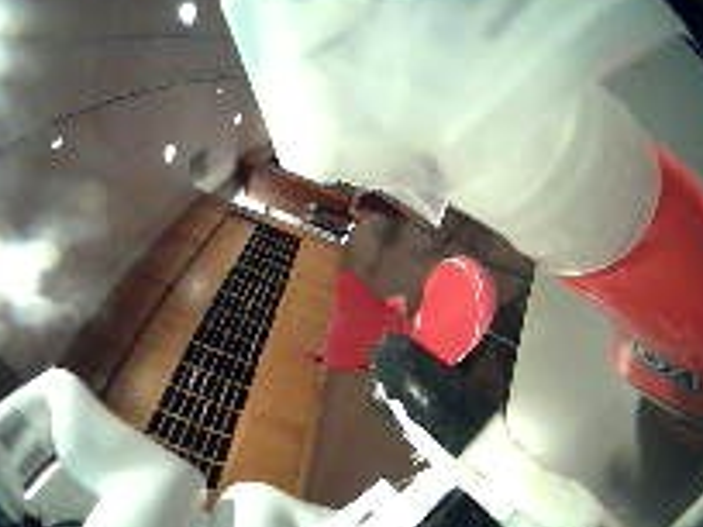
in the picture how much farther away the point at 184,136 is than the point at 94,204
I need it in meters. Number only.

1.09

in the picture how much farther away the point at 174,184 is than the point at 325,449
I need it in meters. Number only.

0.92

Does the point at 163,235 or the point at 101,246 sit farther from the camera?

point at 163,235

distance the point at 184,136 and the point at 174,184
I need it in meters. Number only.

0.68

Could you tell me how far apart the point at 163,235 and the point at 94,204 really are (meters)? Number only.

1.55

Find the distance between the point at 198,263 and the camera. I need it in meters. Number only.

3.38

